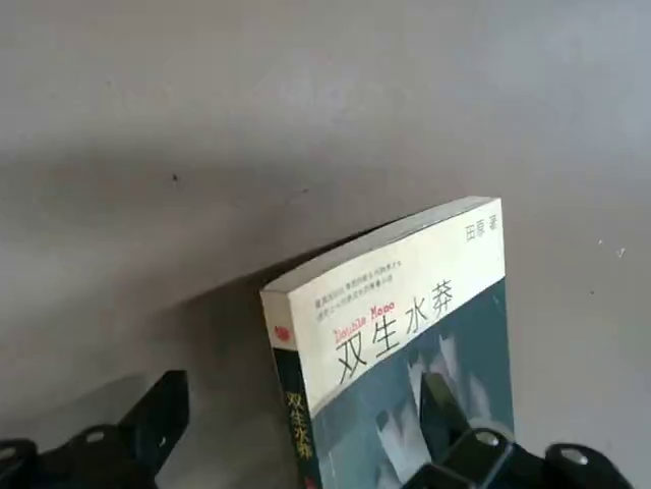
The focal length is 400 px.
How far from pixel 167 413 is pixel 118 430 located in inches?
0.89

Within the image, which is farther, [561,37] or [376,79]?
[561,37]

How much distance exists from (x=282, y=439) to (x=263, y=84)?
0.542 feet

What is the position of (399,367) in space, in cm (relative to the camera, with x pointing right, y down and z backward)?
(3.3, 5.4, -18.3)

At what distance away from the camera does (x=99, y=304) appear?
0.144 metres

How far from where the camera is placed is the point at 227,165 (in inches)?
6.43

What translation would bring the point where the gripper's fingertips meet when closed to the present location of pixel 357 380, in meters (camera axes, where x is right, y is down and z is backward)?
(0.021, 0.003, -0.008)

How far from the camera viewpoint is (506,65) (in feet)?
0.808

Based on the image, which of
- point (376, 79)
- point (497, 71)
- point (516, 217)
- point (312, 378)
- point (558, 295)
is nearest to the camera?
point (312, 378)

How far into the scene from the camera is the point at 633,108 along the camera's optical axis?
0.337 m

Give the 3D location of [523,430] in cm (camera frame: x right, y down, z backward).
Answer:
(15.2, 14.0, -30.4)

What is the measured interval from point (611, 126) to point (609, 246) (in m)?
0.101

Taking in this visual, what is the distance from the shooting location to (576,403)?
343 millimetres

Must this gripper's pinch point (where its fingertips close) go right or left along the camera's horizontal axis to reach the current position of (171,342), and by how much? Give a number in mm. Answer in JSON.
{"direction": "left", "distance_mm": 55}

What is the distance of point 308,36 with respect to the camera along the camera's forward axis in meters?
0.175

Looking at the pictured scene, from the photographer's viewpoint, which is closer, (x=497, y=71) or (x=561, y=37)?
(x=497, y=71)

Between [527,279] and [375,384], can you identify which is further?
[527,279]

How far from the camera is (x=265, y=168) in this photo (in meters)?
0.172

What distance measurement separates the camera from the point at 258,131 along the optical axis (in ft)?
0.553

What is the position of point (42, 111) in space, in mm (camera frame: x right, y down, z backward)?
(-94, -46, -129)

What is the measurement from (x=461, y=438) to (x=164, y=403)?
87 mm

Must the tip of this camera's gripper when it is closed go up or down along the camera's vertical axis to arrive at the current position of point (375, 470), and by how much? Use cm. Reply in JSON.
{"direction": "down", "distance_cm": 4.9}

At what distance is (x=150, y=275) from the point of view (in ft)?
0.500

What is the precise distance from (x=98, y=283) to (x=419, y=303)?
0.449 ft

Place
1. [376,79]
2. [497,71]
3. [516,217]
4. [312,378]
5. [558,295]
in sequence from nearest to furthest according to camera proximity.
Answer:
[312,378] → [376,79] → [497,71] → [516,217] → [558,295]

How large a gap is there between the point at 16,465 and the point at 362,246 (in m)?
0.131

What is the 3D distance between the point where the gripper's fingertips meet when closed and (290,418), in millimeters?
16
